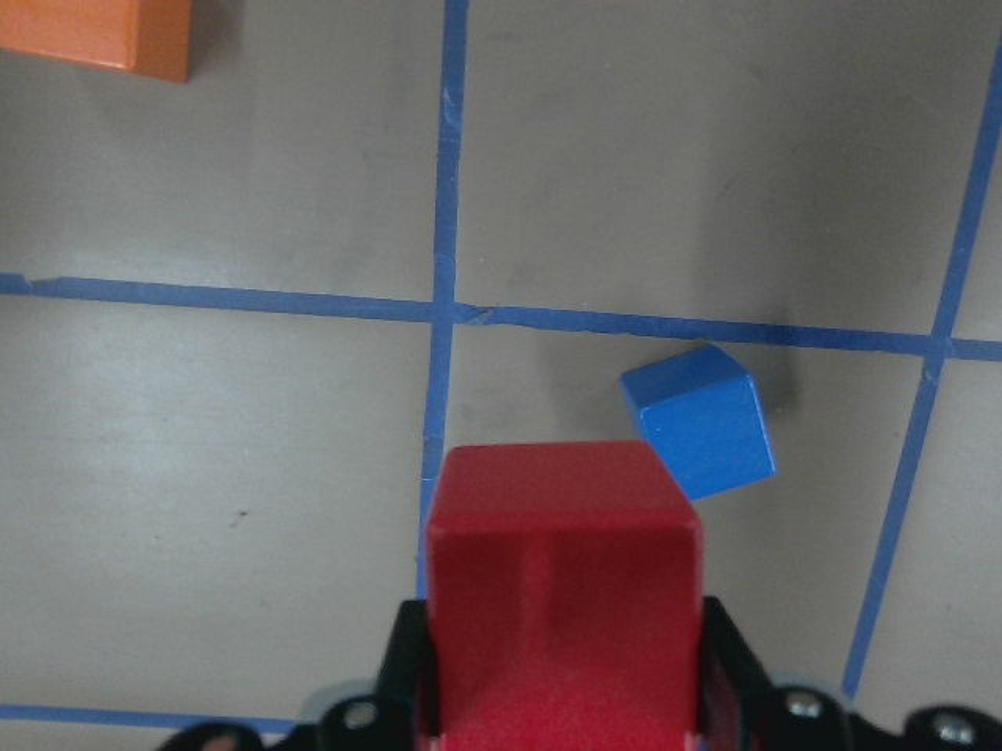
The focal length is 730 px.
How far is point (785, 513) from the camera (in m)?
0.372
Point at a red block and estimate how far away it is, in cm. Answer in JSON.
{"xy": [562, 601], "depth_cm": 13.5}
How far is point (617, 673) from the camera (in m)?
0.137
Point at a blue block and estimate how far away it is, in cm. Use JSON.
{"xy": [700, 420], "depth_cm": 30.4}
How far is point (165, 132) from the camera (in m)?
0.313
